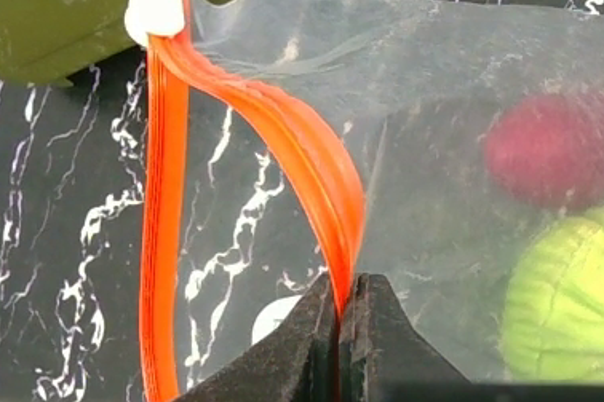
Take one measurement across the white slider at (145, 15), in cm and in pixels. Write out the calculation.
Physical size ~ 1.6 cm
Endpoints: (125, 24), (181, 1)
Size in the image = sqrt((181 - 125)**2 + (24 - 1)**2) = 61 px
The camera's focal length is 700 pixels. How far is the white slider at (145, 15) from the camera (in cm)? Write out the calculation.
Depth = focal length * physical size / size in the image = 700 * 1.6 / 61 = 18.4 cm
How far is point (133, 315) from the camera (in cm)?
47.6
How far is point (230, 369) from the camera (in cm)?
9.3
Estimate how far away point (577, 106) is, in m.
0.38
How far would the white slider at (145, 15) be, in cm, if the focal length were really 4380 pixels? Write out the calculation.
Depth = focal length * physical size / size in the image = 4380 * 1.6 / 61 = 114.9 cm
